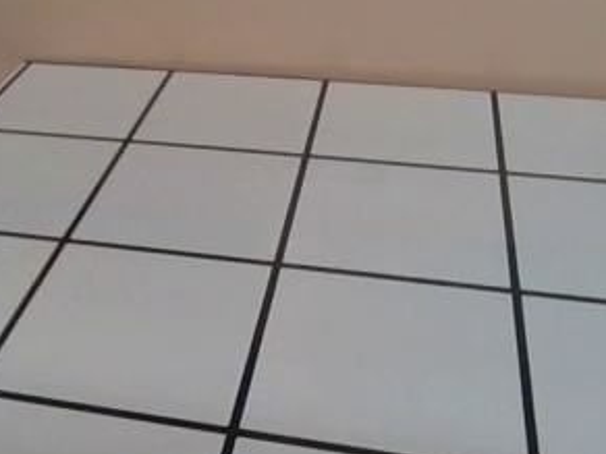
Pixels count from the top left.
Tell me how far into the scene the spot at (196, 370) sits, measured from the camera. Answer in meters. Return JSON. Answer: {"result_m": 0.305}
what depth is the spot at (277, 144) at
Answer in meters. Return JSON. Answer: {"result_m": 0.457}
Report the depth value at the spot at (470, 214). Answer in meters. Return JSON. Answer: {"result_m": 0.404}
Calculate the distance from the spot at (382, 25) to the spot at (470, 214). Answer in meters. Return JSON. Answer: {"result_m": 0.161}
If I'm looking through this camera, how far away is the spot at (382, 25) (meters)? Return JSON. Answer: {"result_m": 0.513}
